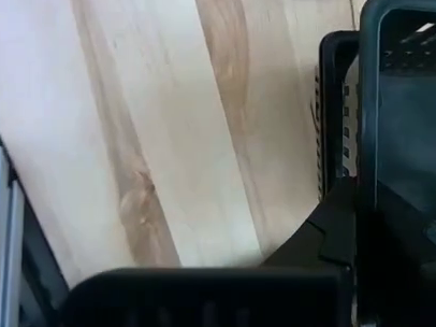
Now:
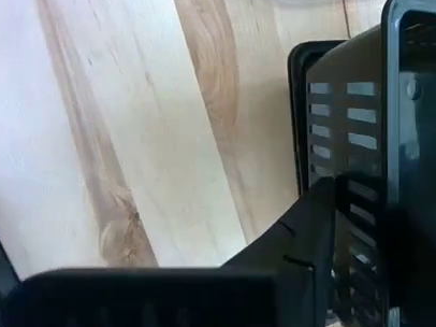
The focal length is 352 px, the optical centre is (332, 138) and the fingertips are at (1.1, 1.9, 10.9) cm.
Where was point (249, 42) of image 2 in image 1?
[261, 29]
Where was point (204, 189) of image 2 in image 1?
[215, 165]
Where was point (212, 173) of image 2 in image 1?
[221, 150]
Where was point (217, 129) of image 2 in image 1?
[228, 110]
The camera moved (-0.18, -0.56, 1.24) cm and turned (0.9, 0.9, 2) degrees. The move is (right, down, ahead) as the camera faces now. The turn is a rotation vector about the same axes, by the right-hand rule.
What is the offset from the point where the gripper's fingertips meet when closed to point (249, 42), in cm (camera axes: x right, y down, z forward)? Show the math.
Match in image 1: (261, 29)
Lens distortion: small
Without the rotation = (261, 29) rotated by (-0.9, -0.9, -2) degrees = (252, 37)
Disparity in y = 37 - 42 = -5 px, too small to triangulate
Depth ≈ 17.1 cm
Right of the camera = (x - centre x) · depth / focal length = (249 - 332) · 17.1 / 352 = -4.0 cm
Down from the camera = (y - centre y) · depth / focal length = (42 - 138) · 17.1 / 352 = -4.7 cm
Offset = (right, down, depth) - fingertips = (-4.0, -4.7, 17.1) - (1.1, 1.9, 10.9) = (-5.1, -6.6, 6.2) cm
Between the fingers? no
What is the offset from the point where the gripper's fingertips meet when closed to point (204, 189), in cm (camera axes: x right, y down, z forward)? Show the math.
Match in image 1: (215, 165)
Lens distortion: small
Without the rotation = (215, 165) rotated by (-0.9, -0.9, -2) degrees = (210, 175)
Disparity in y = 175 - 189 = -14 px
Pixels from centre = 175 - 138 = 37 px
Depth = (focal length · move down - pixels from centre · move ahead) / disparity = (352 · (-0.56) - 37 · 1.24) / (-14) = (-197.12 - 45.88) / (-14) = -243 / (-14) = 17.4 cm
Right of the camera = (x - centre x) · depth / focal length = (204 - 332) · 17.4 / 352 = -6.3 cm
Down from the camera = (y - centre y) · depth / focal length = (189 - 138) · 17.4 / 352 = 2.5 cm
Offset = (right, down, depth) - fingertips = (-6.3, 2.5, 17.4) - (1.1, 1.9, 10.9) = (-7.4, 0.6, 6.5) cm
Between the fingers? no
